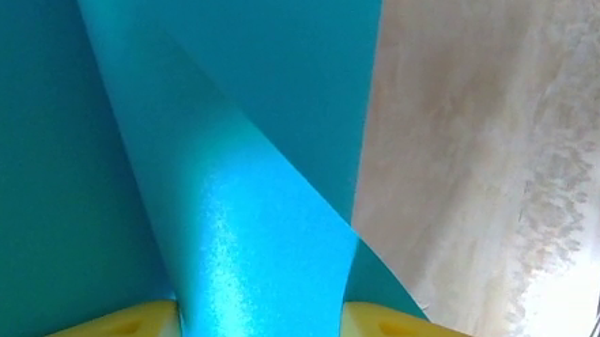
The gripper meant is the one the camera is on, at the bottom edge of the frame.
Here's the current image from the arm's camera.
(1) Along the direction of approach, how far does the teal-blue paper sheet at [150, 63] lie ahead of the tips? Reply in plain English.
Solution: Around 5 mm forward.
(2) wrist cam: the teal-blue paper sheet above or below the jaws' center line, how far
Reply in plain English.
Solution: Estimate: 47 mm up.
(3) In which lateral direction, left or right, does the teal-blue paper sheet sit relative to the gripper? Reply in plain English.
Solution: The answer is left.
